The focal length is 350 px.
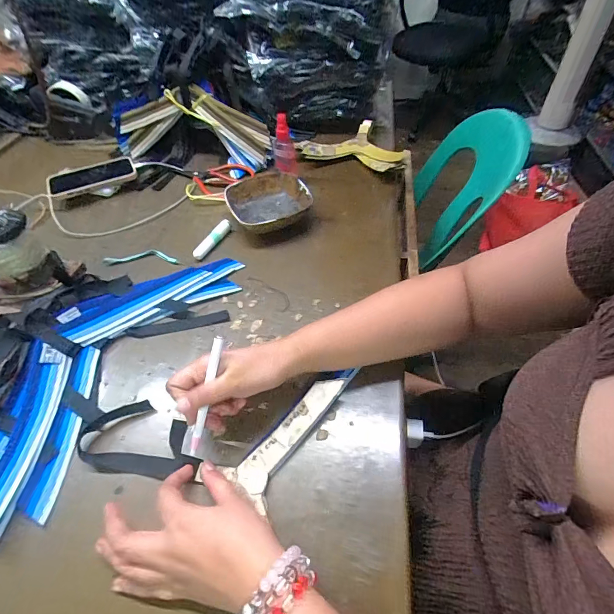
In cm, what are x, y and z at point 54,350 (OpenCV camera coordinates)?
(-29.8, 5.1, 41.1)

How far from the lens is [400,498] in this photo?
320mm

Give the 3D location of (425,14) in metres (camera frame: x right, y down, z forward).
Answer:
(0.692, -1.698, 2.030)

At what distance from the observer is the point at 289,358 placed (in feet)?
1.109

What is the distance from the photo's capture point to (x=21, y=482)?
337 millimetres

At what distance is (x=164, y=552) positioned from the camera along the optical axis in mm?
264

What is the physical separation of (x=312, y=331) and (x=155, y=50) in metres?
0.777

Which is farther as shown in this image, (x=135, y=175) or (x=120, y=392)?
(x=135, y=175)

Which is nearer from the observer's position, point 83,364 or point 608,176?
point 83,364

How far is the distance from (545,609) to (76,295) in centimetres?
55.5

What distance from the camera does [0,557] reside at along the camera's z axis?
0.304 meters

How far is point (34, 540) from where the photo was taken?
1.021 feet

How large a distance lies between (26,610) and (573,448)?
424mm

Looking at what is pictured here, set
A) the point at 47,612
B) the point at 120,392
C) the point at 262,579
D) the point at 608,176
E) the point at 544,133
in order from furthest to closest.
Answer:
the point at 544,133 → the point at 608,176 → the point at 120,392 → the point at 47,612 → the point at 262,579

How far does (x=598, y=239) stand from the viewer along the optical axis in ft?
0.755

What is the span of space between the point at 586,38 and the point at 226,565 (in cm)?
189.7

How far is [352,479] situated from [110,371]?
30.7 centimetres

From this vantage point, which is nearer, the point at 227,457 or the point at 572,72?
the point at 227,457

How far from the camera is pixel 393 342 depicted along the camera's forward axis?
0.357 metres

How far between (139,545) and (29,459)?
0.171m

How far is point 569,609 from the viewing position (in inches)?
6.97

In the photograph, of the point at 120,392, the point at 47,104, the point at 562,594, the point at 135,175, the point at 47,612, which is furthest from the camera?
the point at 47,104

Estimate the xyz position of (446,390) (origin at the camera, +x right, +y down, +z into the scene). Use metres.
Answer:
(0.208, 0.125, 0.521)
